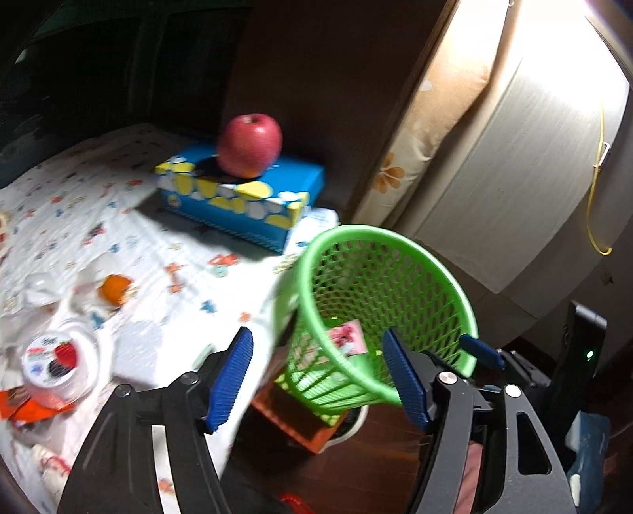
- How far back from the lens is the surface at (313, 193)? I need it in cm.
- Its depth is about 34.9 centimeters.
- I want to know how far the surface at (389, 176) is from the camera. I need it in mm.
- The camera is 648 millimeters from the surface at (389, 176).
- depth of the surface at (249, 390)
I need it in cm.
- Roughly 20.9 centimeters.
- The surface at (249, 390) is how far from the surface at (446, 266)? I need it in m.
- I get 0.664 meters.
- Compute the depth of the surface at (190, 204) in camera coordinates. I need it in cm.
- Roughly 31.2 centimeters from the viewpoint.
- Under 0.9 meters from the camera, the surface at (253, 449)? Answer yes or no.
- yes
